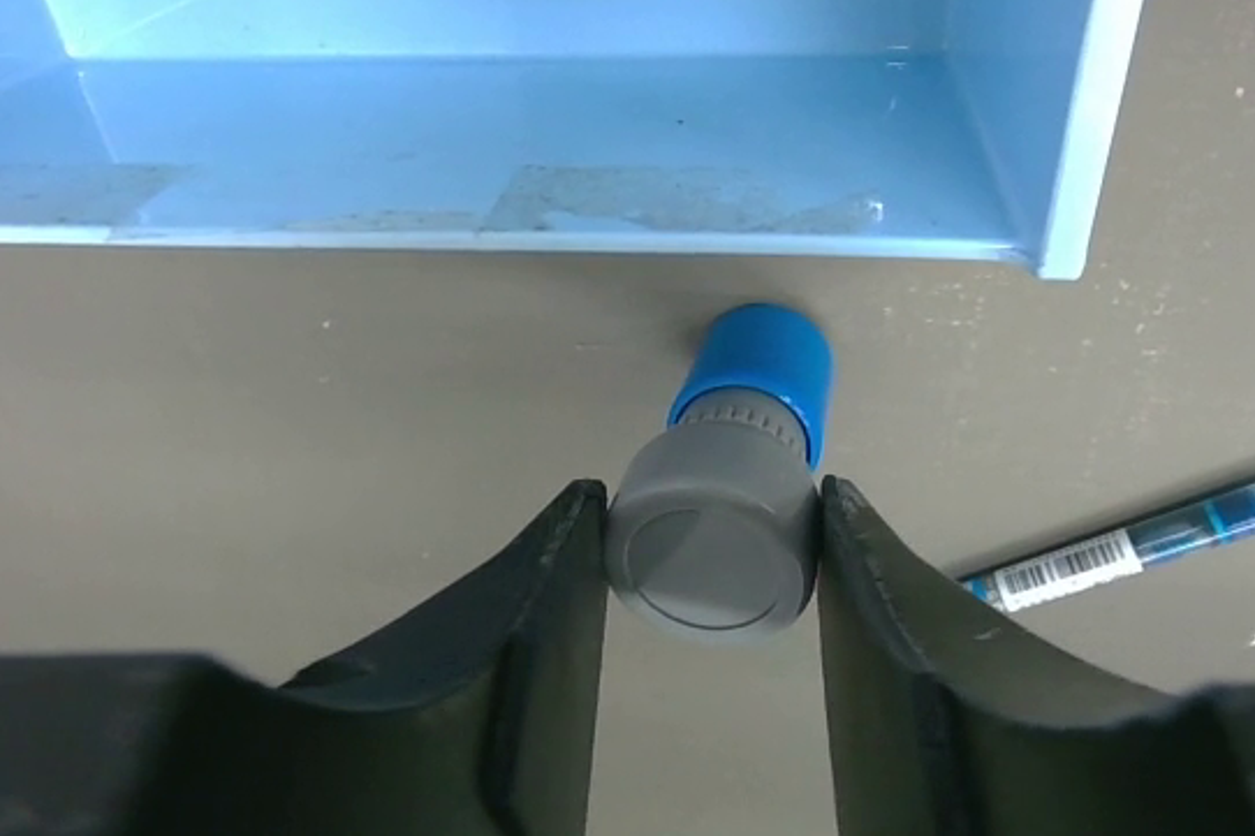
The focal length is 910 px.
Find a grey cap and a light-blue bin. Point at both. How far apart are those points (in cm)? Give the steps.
Grey cap: pixel (712, 519), depth: about 12.7 cm
Light-blue bin: pixel (547, 40), depth: about 15.4 cm
Gap in the image plane: about 8.3 cm
Depth gap = 15.4 - 12.7 = 2.7 cm
Distance = sqrt(gap in the image plane^2 + depth gap^2) = sqrt(8.3^2 + 2.7^2) = 8.7 cm
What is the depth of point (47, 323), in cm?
19.8
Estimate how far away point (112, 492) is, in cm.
22.3
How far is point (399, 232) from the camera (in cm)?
10.2
